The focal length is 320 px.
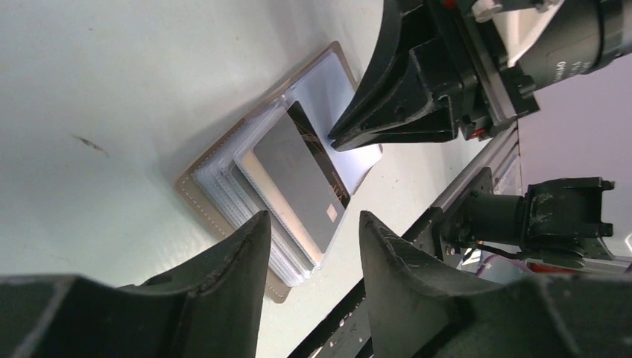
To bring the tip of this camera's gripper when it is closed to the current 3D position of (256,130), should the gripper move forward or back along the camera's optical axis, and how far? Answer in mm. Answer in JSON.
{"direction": "forward", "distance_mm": 27}

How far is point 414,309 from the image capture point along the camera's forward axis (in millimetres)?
63

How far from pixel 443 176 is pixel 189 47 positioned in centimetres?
32.2

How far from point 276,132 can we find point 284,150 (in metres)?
0.011

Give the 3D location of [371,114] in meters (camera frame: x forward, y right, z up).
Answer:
(0.178, 0.030, 0.036)

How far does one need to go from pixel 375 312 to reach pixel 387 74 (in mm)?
112

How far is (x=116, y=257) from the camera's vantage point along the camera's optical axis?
0.142 metres

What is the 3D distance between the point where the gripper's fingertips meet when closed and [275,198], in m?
0.036

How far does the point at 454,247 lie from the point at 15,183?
39.8 centimetres

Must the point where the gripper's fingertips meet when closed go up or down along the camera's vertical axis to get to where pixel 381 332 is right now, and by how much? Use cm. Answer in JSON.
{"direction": "down", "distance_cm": 2.7}

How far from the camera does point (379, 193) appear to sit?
0.956 feet

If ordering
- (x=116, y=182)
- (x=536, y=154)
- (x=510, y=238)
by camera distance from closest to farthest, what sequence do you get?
(x=116, y=182) → (x=510, y=238) → (x=536, y=154)

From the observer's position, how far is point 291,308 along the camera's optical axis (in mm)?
218

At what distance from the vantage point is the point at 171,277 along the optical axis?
0.244 ft

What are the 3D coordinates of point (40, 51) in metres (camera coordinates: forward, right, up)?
(0.123, -0.107, 0.050)

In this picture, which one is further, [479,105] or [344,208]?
[344,208]

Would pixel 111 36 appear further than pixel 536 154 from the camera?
No

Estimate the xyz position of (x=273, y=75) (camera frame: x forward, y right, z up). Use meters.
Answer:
(0.202, -0.028, 0.066)

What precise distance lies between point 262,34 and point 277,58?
1.6cm

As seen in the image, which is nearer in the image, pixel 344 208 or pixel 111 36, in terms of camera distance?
pixel 111 36

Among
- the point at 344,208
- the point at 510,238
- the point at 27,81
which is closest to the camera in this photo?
the point at 27,81

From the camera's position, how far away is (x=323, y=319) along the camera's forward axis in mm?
242

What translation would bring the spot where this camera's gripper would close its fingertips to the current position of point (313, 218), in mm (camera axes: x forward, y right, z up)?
(52, -1, -7)

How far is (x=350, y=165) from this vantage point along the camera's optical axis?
0.797 ft

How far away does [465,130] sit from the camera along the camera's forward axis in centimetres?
16.9

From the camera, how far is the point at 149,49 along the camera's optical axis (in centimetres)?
15.0

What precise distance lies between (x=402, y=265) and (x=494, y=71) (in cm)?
7.9
